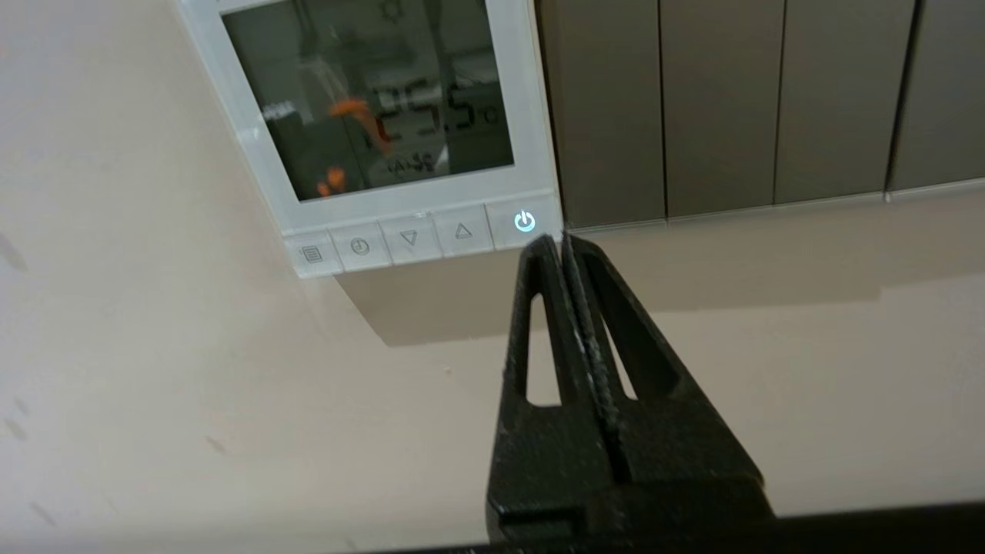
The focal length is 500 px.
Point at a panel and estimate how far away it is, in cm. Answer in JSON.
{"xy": [531, 138], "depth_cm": 12.5}
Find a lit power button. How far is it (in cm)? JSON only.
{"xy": [524, 221], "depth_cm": 13.6}
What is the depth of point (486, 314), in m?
0.173
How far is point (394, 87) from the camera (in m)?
0.121
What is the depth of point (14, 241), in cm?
16.5
